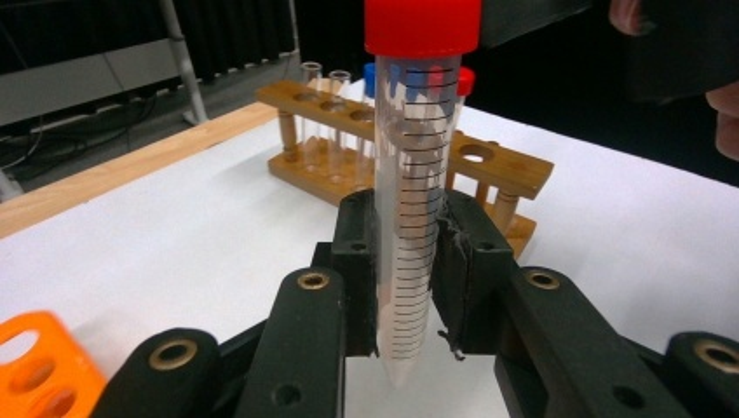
Measured from the camera, the tube near x=415, y=216 is 8 cm away.
Comparing the point at x=361, y=312 with the point at x=30, y=256, the object at greater depth is the point at x=30, y=256.
Weighing the point at x=401, y=138 against the point at x=516, y=182 for camera distance, the nearer is the point at x=401, y=138.
Checking the point at x=462, y=21 against the point at x=68, y=162, the farther from the camera turns out to be the point at x=68, y=162.
The scene depth at the point at x=246, y=194 is 35 cm.
Between the point at x=68, y=162 and the tube near x=415, y=216, the distance is 192 cm.
